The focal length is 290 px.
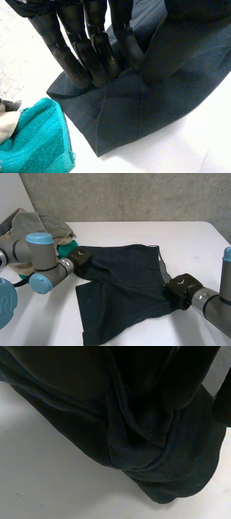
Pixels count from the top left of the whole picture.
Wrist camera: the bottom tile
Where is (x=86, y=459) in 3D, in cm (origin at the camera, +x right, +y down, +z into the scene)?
(-1.7, 1.5, 17.4)

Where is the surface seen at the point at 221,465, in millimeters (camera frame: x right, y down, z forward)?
(79, 24, 214)

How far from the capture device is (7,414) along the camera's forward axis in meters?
0.166

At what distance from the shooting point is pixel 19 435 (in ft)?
0.538

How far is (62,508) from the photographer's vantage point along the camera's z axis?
0.517 ft

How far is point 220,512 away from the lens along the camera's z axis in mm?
196

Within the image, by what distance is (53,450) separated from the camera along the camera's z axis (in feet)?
0.552

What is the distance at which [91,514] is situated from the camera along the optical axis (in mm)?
163

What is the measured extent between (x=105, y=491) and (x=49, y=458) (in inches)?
1.44

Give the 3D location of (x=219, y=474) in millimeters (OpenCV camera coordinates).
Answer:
(76, 31, 209)

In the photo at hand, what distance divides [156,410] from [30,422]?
0.078m

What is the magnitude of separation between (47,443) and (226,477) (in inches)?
5.10

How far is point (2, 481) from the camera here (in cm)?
15.2

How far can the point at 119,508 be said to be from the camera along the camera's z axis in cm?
17.0

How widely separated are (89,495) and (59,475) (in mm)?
20

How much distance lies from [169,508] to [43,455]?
0.083m

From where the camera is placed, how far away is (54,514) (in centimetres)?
15.5
